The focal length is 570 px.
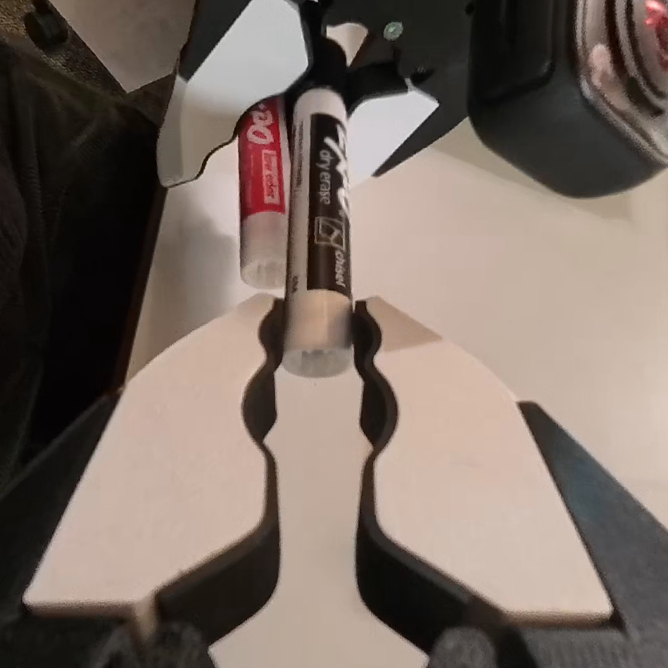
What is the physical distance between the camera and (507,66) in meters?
0.099

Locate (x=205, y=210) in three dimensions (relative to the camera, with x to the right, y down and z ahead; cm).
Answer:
(-6.3, -6.0, 27.2)

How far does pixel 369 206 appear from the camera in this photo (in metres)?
0.331

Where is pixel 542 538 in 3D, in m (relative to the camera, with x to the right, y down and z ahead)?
(0.026, 0.026, 0.073)

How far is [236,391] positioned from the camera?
0.096m

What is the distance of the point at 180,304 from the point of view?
25.0 centimetres

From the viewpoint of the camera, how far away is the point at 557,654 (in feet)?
0.199

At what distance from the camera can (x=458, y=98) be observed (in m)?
0.198

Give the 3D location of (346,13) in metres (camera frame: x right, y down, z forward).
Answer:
(0.003, -0.092, 0.161)

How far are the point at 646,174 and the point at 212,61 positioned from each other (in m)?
0.127

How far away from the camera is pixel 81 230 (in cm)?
30.2

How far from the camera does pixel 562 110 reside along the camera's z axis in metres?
0.096

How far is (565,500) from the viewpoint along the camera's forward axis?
79 millimetres

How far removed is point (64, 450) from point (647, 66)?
0.116m
